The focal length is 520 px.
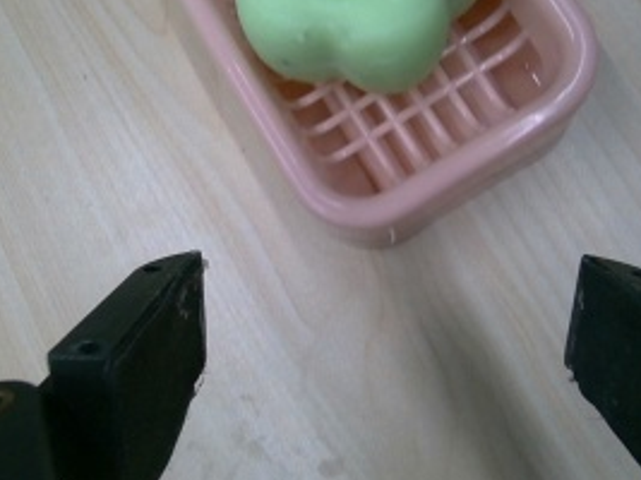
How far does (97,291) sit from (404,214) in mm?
111

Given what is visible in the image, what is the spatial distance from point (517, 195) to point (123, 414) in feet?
0.414

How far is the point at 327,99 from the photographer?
0.148 metres

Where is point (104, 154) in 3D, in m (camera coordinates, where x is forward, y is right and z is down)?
(0.184, -0.075, -0.030)

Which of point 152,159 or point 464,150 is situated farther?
point 152,159

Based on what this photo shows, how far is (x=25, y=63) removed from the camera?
194 mm

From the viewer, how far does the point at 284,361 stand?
16.3 centimetres

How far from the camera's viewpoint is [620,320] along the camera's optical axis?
0.262 ft

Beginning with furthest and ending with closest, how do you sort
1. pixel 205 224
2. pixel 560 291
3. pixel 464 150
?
pixel 205 224 > pixel 560 291 > pixel 464 150

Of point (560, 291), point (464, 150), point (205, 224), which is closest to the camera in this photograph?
point (464, 150)

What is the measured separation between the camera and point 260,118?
0.452ft

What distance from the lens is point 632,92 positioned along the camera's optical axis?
15.0cm

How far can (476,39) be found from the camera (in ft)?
0.477

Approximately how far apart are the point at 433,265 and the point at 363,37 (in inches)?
2.77

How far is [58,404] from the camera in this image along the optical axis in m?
0.065

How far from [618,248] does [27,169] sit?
0.197m

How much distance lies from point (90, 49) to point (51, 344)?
10.5 cm

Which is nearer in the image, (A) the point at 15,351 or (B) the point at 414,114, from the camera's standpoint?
(B) the point at 414,114

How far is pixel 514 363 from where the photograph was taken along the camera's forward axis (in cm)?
14.9

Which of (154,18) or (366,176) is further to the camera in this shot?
(154,18)

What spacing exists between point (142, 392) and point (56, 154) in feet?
0.477

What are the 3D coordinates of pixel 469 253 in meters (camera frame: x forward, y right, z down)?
(0.155, 0.045, 0.004)

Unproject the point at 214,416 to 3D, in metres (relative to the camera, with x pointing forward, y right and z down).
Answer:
(0.166, -0.033, 0.056)
